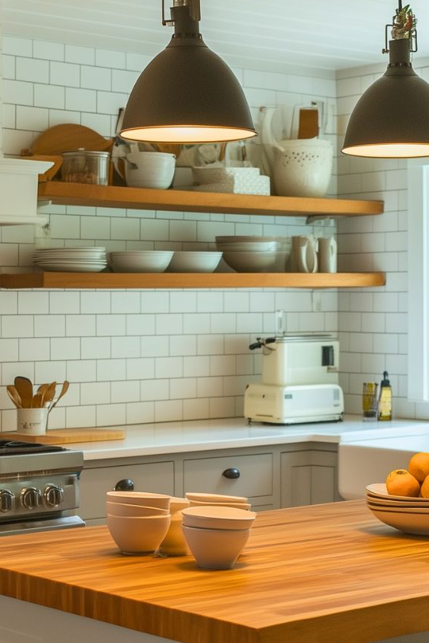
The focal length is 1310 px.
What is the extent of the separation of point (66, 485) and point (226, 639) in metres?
2.75

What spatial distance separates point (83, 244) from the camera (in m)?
5.78

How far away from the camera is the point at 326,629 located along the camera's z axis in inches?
84.9

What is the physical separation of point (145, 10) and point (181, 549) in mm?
2844

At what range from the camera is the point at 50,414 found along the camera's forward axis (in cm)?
566

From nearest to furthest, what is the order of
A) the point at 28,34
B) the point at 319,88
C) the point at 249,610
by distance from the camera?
the point at 249,610
the point at 28,34
the point at 319,88

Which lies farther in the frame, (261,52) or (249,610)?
(261,52)

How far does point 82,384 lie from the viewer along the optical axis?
227 inches

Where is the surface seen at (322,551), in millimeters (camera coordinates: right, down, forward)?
(237, 501, 2848)

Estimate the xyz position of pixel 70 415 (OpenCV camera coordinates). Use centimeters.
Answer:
(-63, 41, 572)

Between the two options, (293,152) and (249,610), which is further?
(293,152)

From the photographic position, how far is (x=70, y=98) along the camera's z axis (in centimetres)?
571

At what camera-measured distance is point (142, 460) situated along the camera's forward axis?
16.6 ft

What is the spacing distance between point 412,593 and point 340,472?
320cm

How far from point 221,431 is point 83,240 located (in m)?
1.03

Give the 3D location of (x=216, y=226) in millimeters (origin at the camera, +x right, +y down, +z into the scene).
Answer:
(9, -451, 6302)

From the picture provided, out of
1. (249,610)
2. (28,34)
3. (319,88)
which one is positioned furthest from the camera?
(319,88)

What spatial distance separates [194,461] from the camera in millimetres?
5209

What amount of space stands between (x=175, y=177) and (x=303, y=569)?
3.63 meters

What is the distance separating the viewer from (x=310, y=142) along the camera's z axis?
6182mm

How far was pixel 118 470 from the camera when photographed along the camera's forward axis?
5.01m

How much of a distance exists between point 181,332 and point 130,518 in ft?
11.2

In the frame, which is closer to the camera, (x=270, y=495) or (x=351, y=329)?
(x=270, y=495)
